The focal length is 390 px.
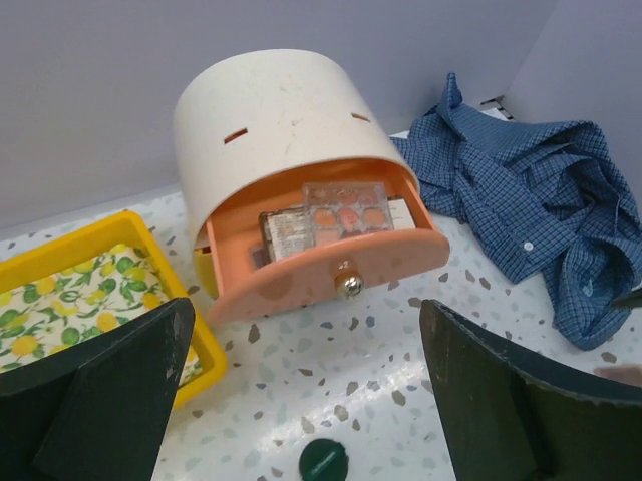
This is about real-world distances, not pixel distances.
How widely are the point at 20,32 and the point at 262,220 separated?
0.998 ft

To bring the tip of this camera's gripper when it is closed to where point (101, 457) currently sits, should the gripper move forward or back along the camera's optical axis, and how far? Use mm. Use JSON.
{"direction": "back", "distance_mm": 61}

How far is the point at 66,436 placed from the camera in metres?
0.07

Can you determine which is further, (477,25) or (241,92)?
(477,25)

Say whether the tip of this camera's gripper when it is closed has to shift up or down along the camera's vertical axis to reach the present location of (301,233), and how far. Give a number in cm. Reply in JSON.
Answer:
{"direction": "up", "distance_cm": 3.2}

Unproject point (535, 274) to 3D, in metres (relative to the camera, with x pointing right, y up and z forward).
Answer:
(0.310, -0.045, 0.580)

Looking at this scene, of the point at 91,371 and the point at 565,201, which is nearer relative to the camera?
the point at 91,371

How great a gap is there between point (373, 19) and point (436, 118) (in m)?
0.25

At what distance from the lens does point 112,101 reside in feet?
1.51

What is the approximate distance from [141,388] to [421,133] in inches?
27.08

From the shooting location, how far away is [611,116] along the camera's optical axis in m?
0.66

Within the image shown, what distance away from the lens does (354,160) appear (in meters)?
0.36

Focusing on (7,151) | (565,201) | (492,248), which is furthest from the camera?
(565,201)

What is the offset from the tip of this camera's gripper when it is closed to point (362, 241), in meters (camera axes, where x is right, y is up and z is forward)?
(0.033, 0.026, 0.125)

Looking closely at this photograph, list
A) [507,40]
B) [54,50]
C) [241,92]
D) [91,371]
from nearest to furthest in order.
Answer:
[91,371] → [241,92] → [54,50] → [507,40]

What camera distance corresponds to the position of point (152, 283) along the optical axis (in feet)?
1.59

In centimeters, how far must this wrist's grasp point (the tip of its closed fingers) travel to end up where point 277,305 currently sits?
16.3

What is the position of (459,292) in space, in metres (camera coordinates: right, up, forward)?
(0.186, -0.068, 0.548)

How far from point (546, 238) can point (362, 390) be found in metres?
0.35

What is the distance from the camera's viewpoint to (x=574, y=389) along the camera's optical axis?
0.222 feet

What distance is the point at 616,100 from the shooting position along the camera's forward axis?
2.132 ft

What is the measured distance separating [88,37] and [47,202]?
0.808 ft

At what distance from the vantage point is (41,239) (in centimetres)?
51.9

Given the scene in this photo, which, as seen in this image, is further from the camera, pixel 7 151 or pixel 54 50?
pixel 7 151

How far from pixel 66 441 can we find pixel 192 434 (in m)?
0.39

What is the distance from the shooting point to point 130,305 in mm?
452

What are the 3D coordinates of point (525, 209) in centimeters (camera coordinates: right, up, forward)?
(29.9, 5.1, 58.8)
